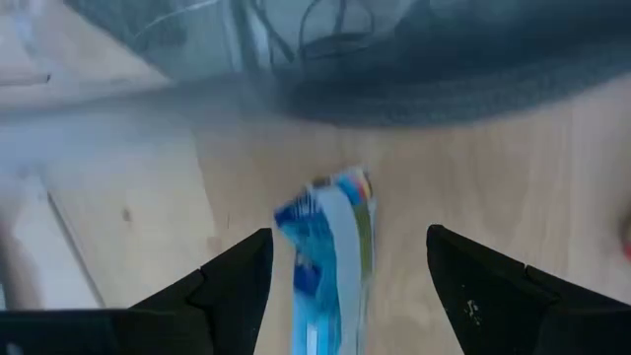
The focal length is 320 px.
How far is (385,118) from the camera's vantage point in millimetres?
120

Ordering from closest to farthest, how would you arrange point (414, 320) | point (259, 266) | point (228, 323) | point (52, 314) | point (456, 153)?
point (52, 314) → point (228, 323) → point (259, 266) → point (456, 153) → point (414, 320)

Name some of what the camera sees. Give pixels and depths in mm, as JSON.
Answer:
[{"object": "blue bar", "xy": [330, 261], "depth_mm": 111}]

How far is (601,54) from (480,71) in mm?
41

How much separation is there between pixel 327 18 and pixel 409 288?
0.114 m

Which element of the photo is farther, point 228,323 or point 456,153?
point 456,153

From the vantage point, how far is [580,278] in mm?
134

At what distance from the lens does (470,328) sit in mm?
81

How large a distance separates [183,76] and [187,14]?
0.022 m

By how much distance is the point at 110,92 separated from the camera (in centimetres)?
12.3

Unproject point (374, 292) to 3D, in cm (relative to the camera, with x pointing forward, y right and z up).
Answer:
(14.0, 2.5, -4.9)

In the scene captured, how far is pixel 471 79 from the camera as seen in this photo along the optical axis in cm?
11.4

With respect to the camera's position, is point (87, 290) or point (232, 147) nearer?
point (232, 147)

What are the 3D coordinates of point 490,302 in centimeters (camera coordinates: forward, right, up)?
(7.2, 3.9, -2.8)

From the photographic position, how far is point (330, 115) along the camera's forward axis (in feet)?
0.396

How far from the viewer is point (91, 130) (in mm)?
128

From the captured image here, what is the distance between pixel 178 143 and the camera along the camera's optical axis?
0.418 ft
